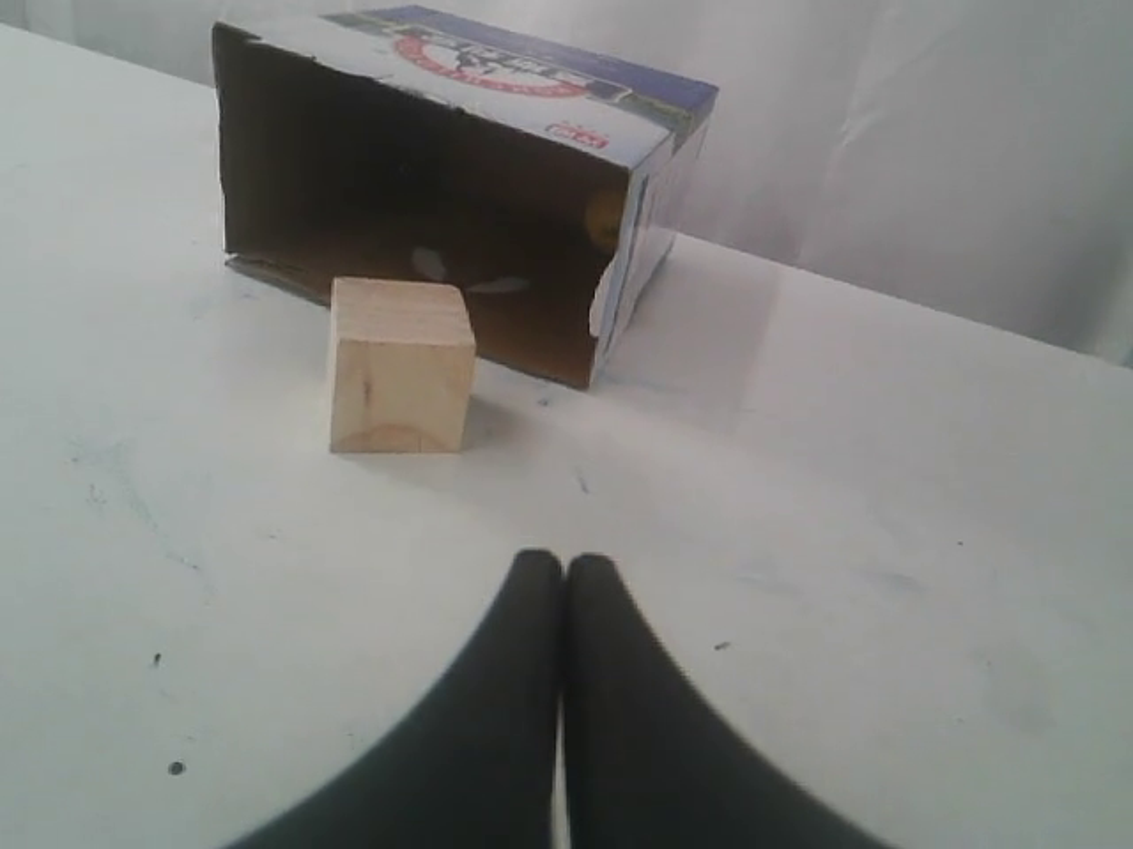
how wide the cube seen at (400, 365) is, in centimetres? Approx. 6 centimetres
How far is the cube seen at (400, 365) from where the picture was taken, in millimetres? Approx. 380 millimetres
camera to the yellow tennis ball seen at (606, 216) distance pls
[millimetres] Approx. 429 millimetres
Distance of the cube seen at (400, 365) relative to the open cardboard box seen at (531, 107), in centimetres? Approx. 17 centimetres
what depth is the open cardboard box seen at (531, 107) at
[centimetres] Approx. 46 centimetres
